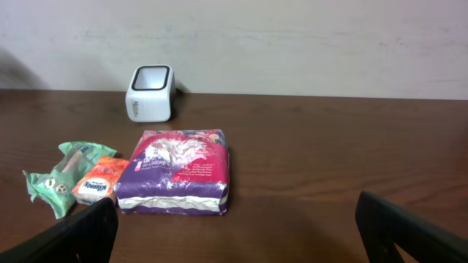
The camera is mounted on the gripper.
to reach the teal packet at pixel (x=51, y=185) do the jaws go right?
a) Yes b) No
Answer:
b) No
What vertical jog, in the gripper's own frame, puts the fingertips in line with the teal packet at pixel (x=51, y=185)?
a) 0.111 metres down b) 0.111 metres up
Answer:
a) 0.111 metres down
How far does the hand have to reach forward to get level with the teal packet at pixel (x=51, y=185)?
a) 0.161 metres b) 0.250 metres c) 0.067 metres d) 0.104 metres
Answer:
a) 0.161 metres
